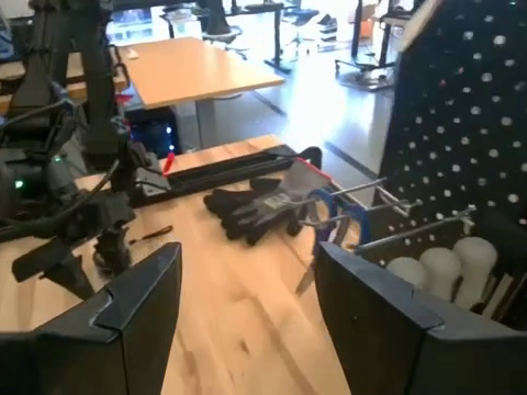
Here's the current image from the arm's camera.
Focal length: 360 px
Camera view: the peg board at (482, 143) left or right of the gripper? right
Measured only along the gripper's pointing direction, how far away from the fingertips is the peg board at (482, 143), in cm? 17.7
